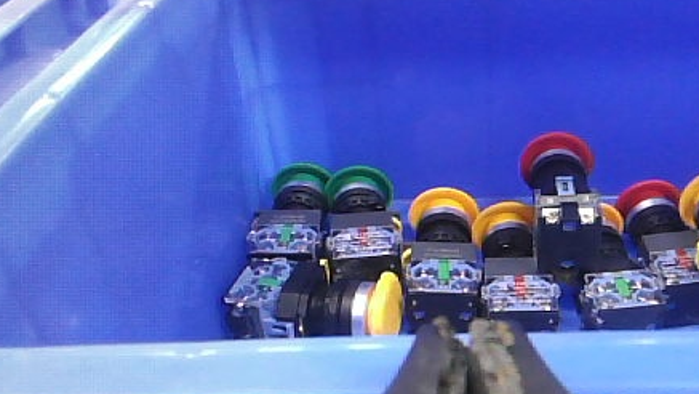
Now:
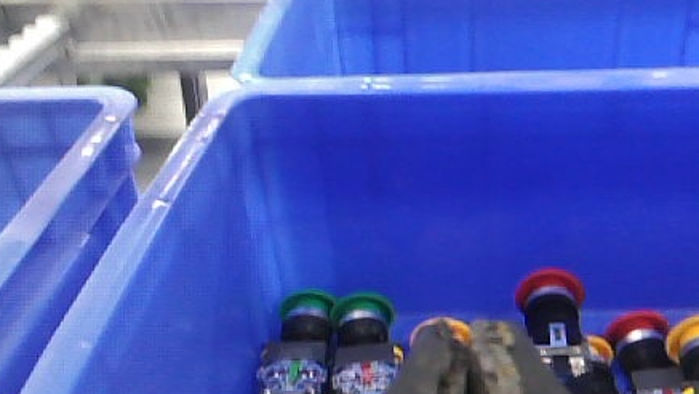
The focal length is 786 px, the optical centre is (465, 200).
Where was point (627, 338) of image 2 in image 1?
[638, 207]
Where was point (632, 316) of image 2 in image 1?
[643, 185]
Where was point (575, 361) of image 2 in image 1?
[584, 210]
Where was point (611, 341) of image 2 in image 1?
[621, 210]
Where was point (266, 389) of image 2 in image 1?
[257, 249]
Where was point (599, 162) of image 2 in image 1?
[609, 20]
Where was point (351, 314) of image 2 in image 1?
[347, 187]
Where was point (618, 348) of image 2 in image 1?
[628, 216]
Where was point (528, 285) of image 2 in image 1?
[534, 148]
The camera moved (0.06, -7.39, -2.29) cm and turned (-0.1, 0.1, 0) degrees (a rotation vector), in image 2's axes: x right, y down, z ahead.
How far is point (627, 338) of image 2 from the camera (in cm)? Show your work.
Match in image 1: (638, 207)
Lens distortion: small
With the camera's turn undone = (638, 207) rotated by (0.1, -0.1, 0) degrees = (637, 206)
Shift in y = 206 - 338 = -132 px
Pixels from centre = 206 - 200 = 6 px
Depth = (focal length × move down - pixels from centre × move ahead) / shift = (786 × (-7.39) - 6 × (-2.29)) / (-132) = (-5808.54 - (-13.74)) / (-132) = -5794.8 / (-132) = 43.9 cm
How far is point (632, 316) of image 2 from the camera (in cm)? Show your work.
Match in image 1: (643, 185)
Lens distortion: small
With the camera's turn undone = (643, 185) rotated by (0.1, -0.1, 0) degrees = (642, 184)
Shift in y = 184 - 316 = -132 px
Pixels from centre = 184 - 200 = -16 px
Depth = (focal length × move down - pixels from centre × move ahead) / shift = (786 × (-7.39) - (-16) × (-2.29)) / (-132) = (-5808.54 - 36.64) / (-132) = -5845.18 / (-132) = 44.3 cm
